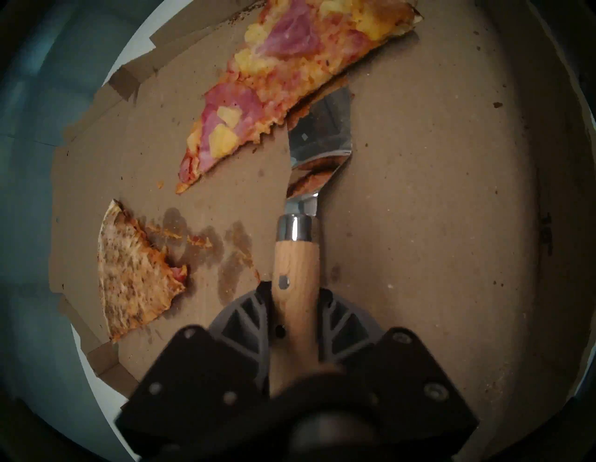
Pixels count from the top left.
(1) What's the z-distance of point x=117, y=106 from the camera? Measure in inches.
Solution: around 12.7 in
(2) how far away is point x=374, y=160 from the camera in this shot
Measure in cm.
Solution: around 12.0 cm
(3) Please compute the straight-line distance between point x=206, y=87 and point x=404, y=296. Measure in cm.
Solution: around 23.5 cm
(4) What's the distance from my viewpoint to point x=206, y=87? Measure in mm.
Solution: around 197 mm
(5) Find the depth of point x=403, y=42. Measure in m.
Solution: around 0.113 m
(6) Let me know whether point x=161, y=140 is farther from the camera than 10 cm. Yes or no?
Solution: yes
